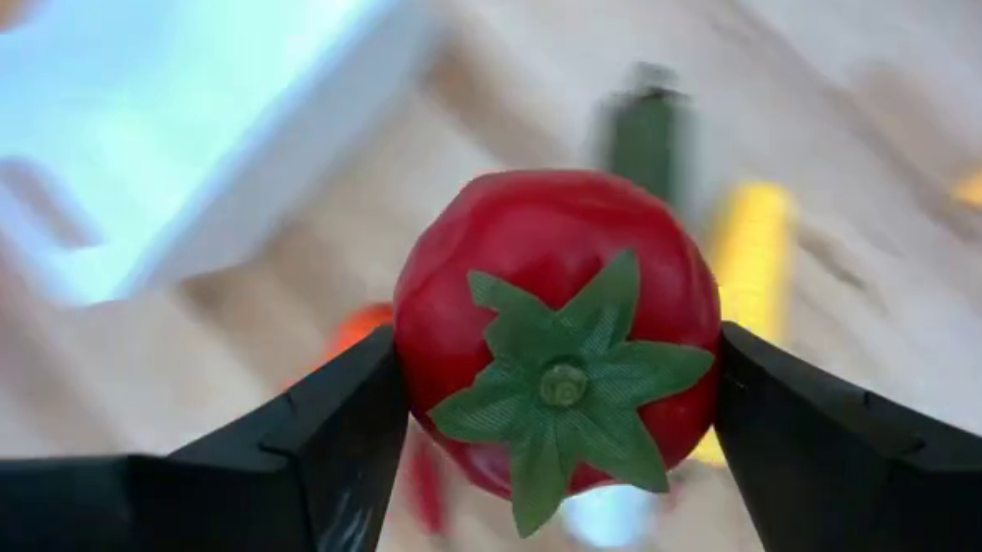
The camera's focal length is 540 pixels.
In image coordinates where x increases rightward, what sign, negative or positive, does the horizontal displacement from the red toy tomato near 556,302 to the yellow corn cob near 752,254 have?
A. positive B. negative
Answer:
A.
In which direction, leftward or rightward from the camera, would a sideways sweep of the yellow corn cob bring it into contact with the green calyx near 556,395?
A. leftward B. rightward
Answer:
A.
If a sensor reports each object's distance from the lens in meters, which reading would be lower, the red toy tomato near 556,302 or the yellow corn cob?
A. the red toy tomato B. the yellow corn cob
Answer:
A.
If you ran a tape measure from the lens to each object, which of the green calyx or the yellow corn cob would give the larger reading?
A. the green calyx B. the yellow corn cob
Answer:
B.
